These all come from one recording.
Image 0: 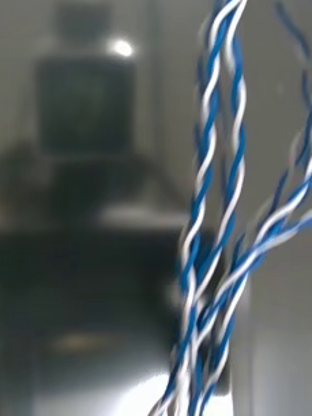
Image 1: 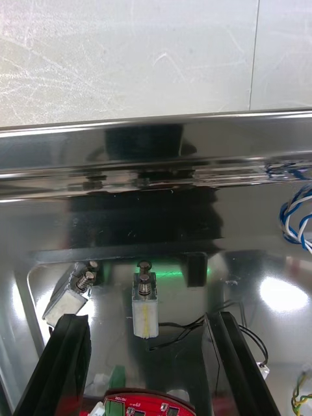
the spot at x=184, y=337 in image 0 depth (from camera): 12cm
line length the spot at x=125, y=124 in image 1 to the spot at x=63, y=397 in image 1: 8cm
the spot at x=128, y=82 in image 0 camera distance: 11cm
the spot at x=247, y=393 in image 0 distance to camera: 13cm
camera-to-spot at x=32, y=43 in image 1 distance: 9cm
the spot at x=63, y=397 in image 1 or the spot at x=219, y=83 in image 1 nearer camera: the spot at x=63, y=397 in image 1
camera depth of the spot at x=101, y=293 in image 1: 12cm
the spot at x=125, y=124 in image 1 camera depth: 7cm
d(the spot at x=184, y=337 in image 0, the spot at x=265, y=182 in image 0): 4cm
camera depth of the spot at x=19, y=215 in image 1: 11cm
